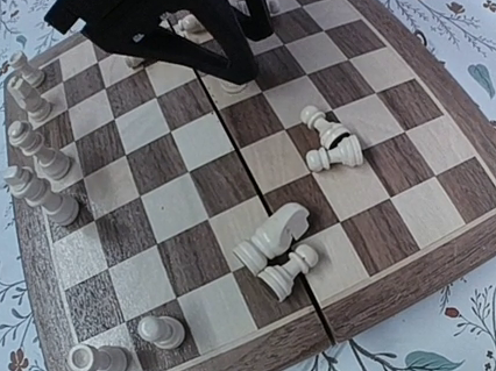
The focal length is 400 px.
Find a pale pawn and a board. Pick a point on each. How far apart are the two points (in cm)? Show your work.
Pale pawn: at (347, 152), depth ≈ 18.8 cm
Board: at (184, 162), depth ≈ 21.3 cm
Gap across the image ≈ 8.4 cm
Depth gap = 21.3 - 18.8 = 2.5 cm
Total distance = √(gap across the image² + depth gap²) = √(8.4² + 2.5²) = 8.8 cm
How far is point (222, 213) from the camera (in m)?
0.200
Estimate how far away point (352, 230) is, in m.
0.188
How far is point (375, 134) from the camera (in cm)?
20.4
